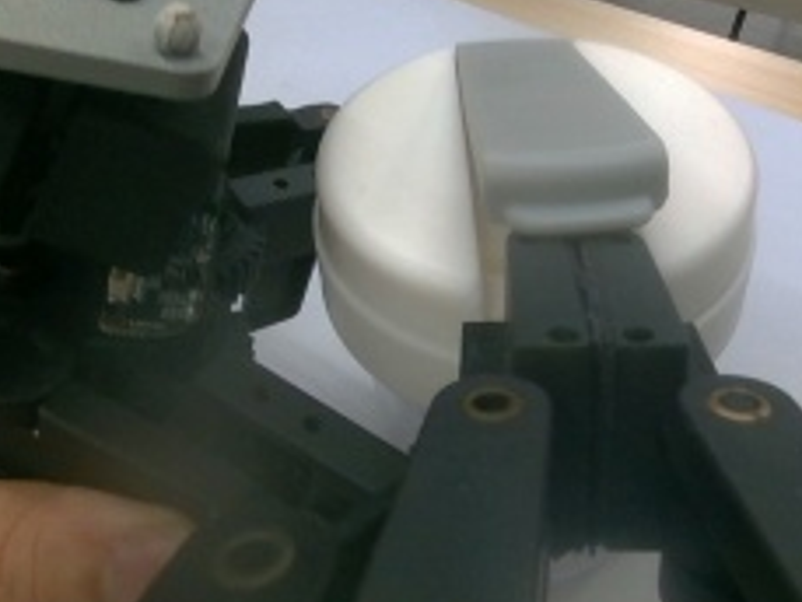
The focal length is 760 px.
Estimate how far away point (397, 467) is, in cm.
11.9
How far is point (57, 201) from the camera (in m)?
0.10
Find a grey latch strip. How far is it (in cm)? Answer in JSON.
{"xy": [555, 138], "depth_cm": 9.8}
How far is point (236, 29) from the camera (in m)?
0.10
